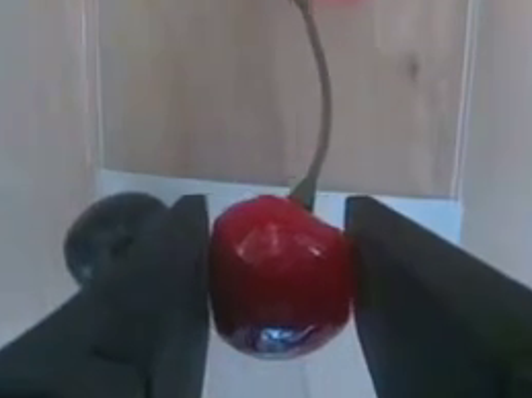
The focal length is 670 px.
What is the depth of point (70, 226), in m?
0.159
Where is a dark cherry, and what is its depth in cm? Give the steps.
Position in the image: (118, 216)
Edges: (68, 267), (142, 193)
Apparent size = sqrt((142 - 68)^2 + (267 - 193)^2) = 105 px
True size ≈ 2.5 cm
Depth = focal length * true size / apparent size = 670 * 2.5 / 105 = 16.0 cm
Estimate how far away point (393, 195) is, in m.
0.150
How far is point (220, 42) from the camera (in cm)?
14.9
